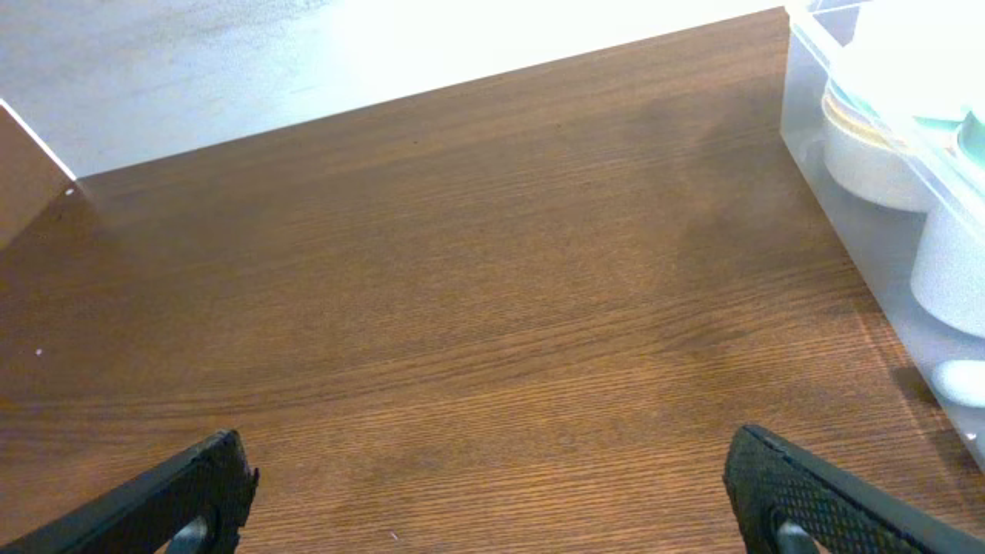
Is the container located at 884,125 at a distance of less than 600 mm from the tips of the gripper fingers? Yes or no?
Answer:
Yes.
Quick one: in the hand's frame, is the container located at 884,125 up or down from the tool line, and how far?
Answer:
Up by 37 mm.
